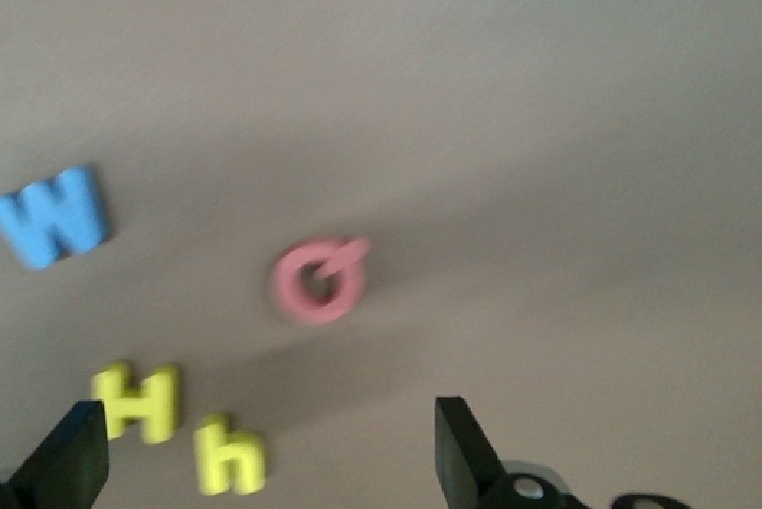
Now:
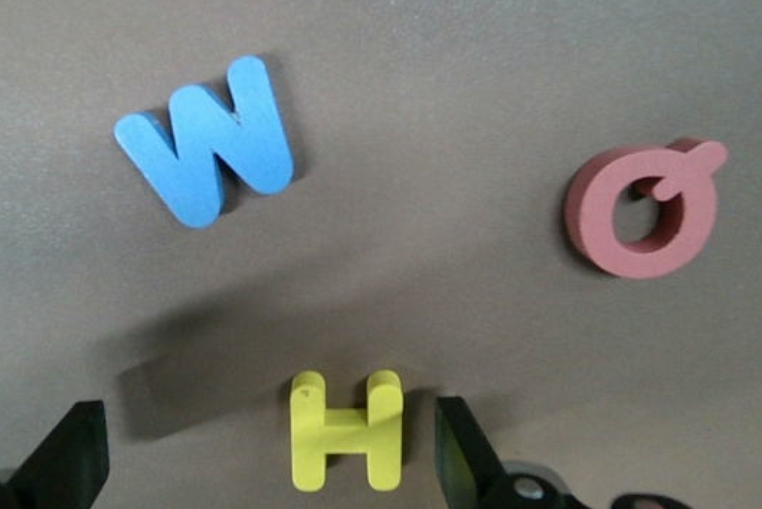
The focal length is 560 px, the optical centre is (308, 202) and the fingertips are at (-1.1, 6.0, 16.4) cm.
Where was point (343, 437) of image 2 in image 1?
[131, 406]
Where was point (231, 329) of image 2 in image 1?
[57, 333]
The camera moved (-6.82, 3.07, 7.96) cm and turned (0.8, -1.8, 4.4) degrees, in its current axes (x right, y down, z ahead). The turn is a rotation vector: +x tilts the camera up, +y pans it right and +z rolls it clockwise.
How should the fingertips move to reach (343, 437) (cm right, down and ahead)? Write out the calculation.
Match in image 1: (131, 406)
Lens distortion: small
Without the rotation = (131, 406) rotated by (-0.8, 1.8, -4.4) degrees = (166, 425)
Disparity in x = 166 - 343 = -177 px
Pixels from centre = 166 - 308 = -142 px
Depth = (focal length × move right - pixels from centre × move ahead) / disparity = (560 × (-6.82) - (-142) × 7.96) / (-177) = (-3819.2 - (-1130.32)) / (-177) = -2688.88 / (-177) = 15.2 cm
Right of the camera = (x - centre x) × depth / focal length = (343 - 308) × 15.2 / 560 = 0.9 cm
Down from the camera = (y - centre y) × depth / focal length = (437 - 202) × 15.2 / 560 = 6.4 cm
Offset = (right, down, depth) - fingertips = (0.9, 6.4, 15.2) - (-1.1, 6.0, 16.4) = (2.0, 0.4, -1.2) cm
Would the fingertips close on that exact spot? maybe
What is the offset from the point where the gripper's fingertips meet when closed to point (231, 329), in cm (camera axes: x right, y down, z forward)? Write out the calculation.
Match in image 1: (57, 333)
Lens distortion: small
Without the rotation = (57, 333) rotated by (-0.8, 1.8, -4.4) degrees = (88, 358)
Disparity in x = 88 - 231 = -143 px
Pixels from centre = 88 - 308 = -220 px
Depth = (focal length × move right - pixels from centre × move ahead) / disparity = (560 × (-6.82) - (-220) × 7.96) / (-143) = (-3819.2 - (-1751.2)) / (-143) = -2068 / (-143) = 14.5 cm
Right of the camera = (x - centre x) × depth / focal length = (231 - 308) × 14.5 / 560 = -2.0 cm
Down from the camera = (y - centre y) × depth / focal length = (329 - 202) × 14.5 / 560 = 3.3 cm
Offset = (right, down, depth) - fingertips = (-2.0, 3.3, 14.5) - (-1.1, 6.0, 16.4) = (-0.9, -2.7, -1.9) cm
Would the fingertips close on that exact spot? no
